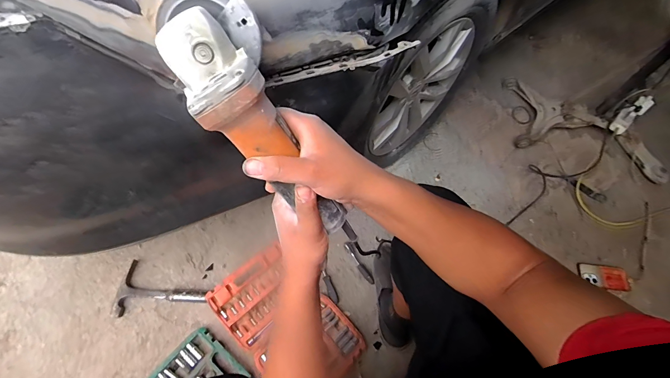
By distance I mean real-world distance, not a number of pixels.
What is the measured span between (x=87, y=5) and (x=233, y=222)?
2.518 ft

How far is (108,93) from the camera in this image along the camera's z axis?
13.55 inches

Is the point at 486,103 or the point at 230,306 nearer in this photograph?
the point at 230,306

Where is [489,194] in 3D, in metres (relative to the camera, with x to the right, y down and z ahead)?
(0.552, 0.019, 1.157)

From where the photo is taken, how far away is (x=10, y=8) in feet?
0.925

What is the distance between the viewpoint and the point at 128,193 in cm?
52.3

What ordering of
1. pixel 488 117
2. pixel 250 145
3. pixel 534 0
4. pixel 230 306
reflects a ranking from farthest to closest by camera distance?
1. pixel 488 117
2. pixel 534 0
3. pixel 230 306
4. pixel 250 145

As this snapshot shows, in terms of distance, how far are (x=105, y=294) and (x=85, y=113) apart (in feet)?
2.409

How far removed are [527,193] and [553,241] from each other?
0.621 ft

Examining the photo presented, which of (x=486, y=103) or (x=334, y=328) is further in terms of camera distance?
(x=486, y=103)

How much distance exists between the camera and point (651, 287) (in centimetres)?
104.8

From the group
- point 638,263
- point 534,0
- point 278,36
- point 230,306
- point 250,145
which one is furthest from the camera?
point 638,263

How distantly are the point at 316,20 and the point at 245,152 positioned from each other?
0.739 ft

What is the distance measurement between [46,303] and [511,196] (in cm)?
147.3

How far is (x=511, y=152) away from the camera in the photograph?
1.257 m

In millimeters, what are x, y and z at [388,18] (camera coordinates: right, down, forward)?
(83, -263, 500)

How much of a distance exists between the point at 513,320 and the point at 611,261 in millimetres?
1013

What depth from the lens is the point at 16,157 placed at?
35.7 centimetres

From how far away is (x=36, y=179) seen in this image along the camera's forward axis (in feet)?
1.270

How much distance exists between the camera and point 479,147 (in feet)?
4.162

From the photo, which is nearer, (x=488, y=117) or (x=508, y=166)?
(x=508, y=166)

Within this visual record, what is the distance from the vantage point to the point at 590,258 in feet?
3.535

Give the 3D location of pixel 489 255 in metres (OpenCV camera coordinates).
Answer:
(0.187, 0.080, 0.390)
